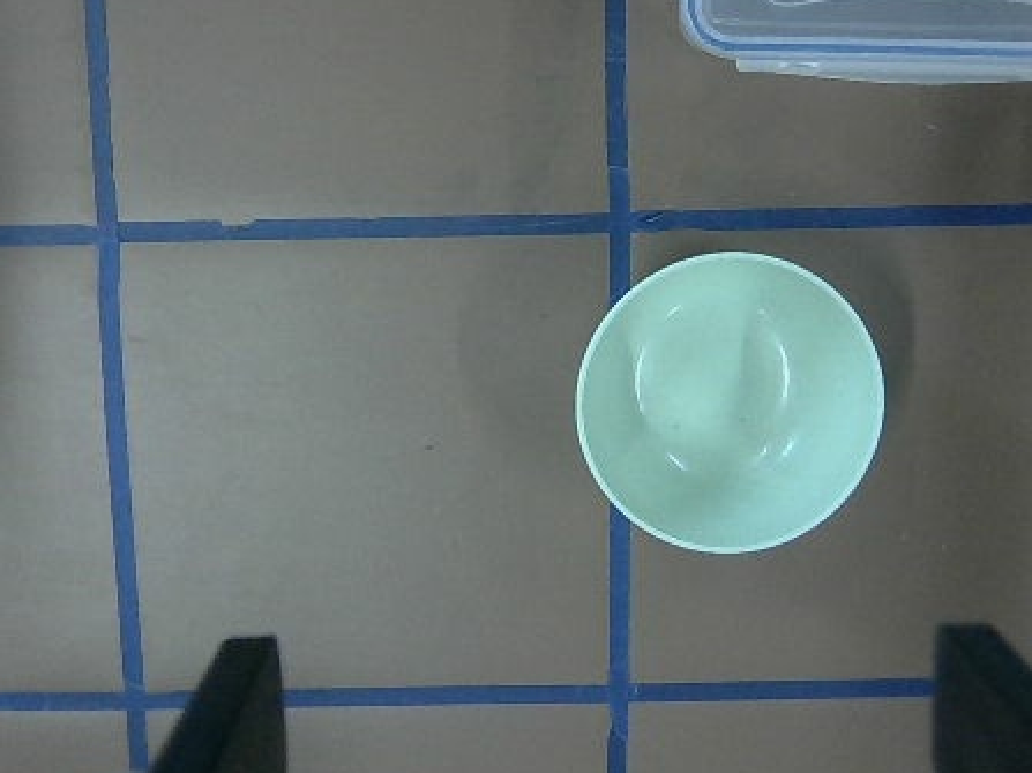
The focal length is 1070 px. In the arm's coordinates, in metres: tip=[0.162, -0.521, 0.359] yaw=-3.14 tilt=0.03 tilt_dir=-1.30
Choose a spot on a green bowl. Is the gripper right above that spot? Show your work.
Green bowl: pixel (730, 407)
Going straight down, the gripper lands at: (556, 340)
Gap right in the image ~ 0.085 m
Gap up in the image ~ -0.034 m
Image right, in the arm's axes = (cos(yaw), sin(yaw)) = (cos(-3.14), sin(-3.14)) = (-1.000, -0.002)
Image up, in the arm's axes = (-sin(yaw), cos(yaw)) = (0.002, -1.000)
Move = gap right * image right + gap up * image up = 0.085 * (-1.000, -0.002) + (-0.034) * (0.002, -1.000) = (-0.085, 0.034) m
Target = tip + move = (0.162, -0.521) + (-0.085, 0.034) = (0.077, -0.487) m
Distance to move = sqrt((-0.085)**2 + 0.034**2) = 0.092 m
Lined up (within 0.02 m)? 0.092 >= 0.02, so no
